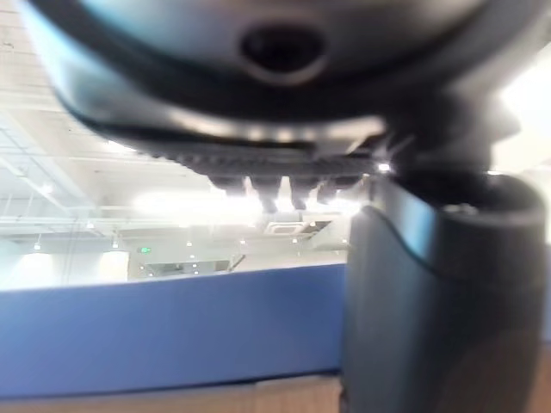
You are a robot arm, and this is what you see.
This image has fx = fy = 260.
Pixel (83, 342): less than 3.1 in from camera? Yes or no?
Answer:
No.
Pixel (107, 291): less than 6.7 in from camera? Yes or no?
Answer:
Yes.
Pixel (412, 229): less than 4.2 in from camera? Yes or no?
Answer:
Yes.
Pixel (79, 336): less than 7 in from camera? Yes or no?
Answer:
Yes.
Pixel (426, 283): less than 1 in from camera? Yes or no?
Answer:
No.
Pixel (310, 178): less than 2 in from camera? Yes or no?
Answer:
No.
